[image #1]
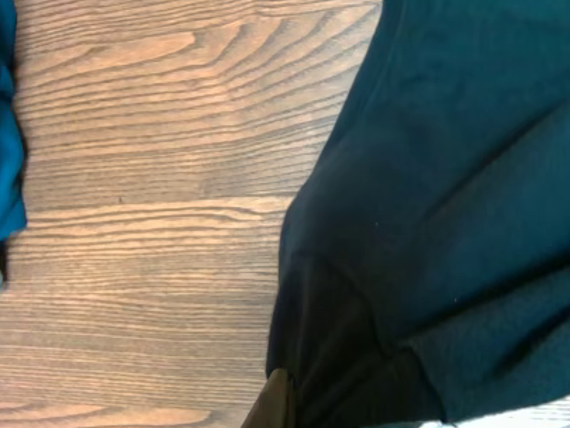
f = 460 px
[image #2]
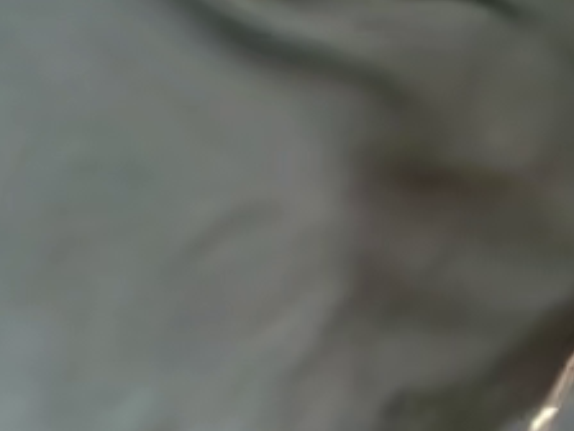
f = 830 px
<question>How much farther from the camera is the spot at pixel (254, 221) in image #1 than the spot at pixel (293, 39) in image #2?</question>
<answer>19.4 centimetres.</answer>
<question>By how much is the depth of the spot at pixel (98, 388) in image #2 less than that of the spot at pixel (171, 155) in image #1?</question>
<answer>14.9 centimetres.</answer>
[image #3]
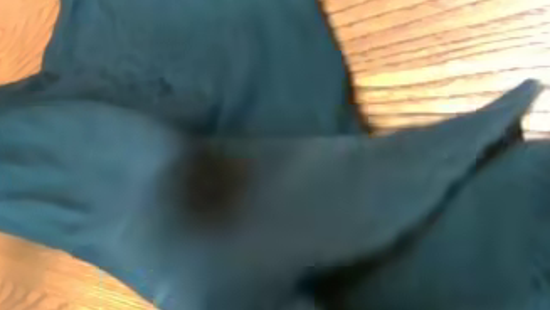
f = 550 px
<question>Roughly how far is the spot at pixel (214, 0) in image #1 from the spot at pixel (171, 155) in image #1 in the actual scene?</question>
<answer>11.5 centimetres.</answer>
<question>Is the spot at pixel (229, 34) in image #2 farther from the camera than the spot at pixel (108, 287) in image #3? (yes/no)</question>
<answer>No.</answer>
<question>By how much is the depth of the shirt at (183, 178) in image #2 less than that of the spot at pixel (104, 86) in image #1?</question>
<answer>19.8 centimetres.</answer>
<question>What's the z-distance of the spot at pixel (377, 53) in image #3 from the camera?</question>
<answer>28.5 centimetres.</answer>
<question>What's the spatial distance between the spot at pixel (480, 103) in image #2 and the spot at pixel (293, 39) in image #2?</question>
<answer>3.2 centimetres.</answer>
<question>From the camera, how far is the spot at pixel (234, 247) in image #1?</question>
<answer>33.7 centimetres.</answer>
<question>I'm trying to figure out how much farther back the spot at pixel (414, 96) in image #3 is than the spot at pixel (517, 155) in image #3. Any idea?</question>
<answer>3.7 centimetres.</answer>
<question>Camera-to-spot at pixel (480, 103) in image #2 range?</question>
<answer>13.3 centimetres.</answer>
